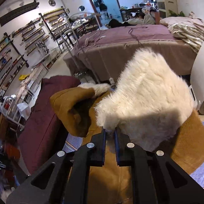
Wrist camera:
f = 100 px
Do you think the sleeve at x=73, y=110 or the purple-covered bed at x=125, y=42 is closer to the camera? the sleeve
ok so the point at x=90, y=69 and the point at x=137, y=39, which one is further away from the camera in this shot the point at x=90, y=69
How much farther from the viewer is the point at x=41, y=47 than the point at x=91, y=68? approx. 138.6 cm
